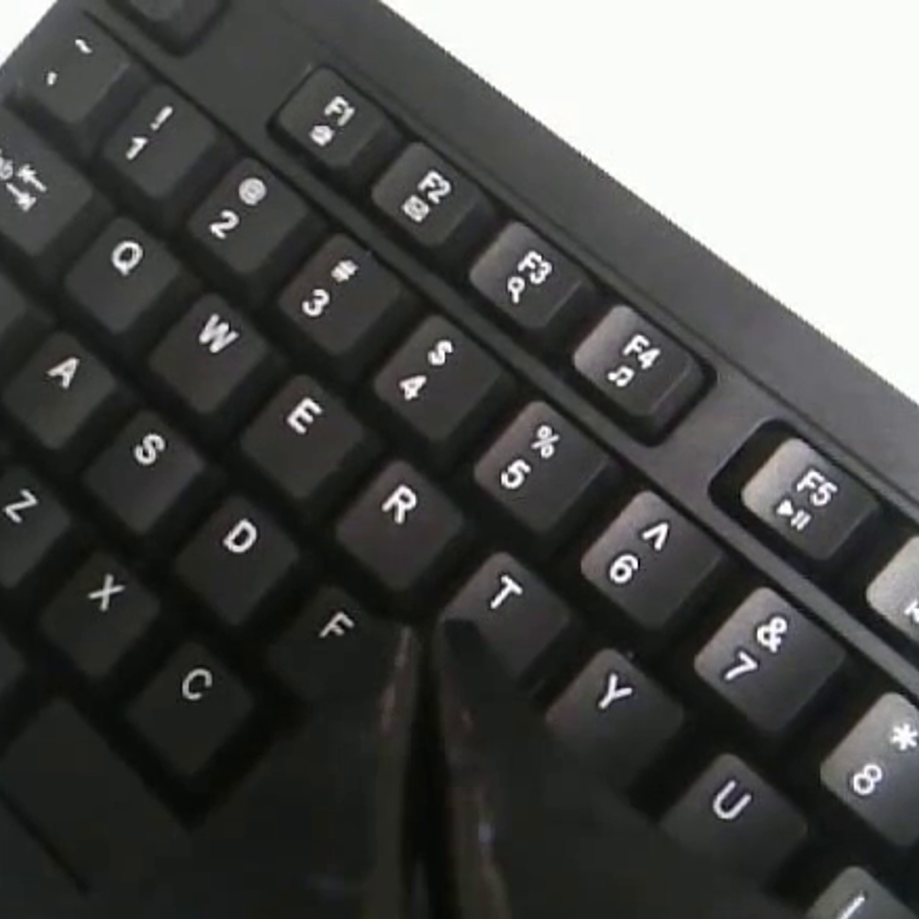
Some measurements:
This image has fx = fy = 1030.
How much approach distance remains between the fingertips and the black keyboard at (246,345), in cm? About 4.7 centimetres
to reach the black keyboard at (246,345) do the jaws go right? No
